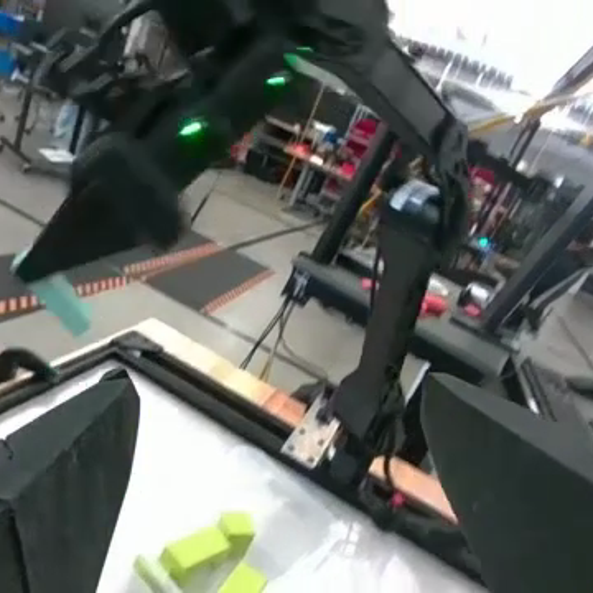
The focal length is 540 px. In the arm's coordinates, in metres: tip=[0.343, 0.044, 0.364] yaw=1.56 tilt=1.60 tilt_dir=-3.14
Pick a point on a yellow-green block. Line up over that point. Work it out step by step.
Yellow-green block: pixel (200, 550)
Going straight down, the gripper lands: below the picture
Offset right in the picture ≈ 0.084 m
Offset up in the picture ≈ 0.296 m
Picture right, in the arm's axes = (cos(yaw), sin(yaw)) = (cos(1.56), sin(1.56)) = (0.011, 1.000)
Picture up, in the arm's axes = (-sin(yaw), cos(yaw)) = (-1.000, 0.011)
Move = offset right × picture right + offset up × picture up = 0.084 × (0.011, 1.000) + 0.296 × (-1.000, 0.011) = (-0.295, 0.087) m
Goal = tip + move = (0.343, 0.044) + (-0.295, 0.087) = (0.048, 0.131) m
Distance to move = √((-0.295)² + 0.087²) = 0.308 m
Lined up to begin with (within 0.02 m)? 0.308 ≥ 0.02, so no
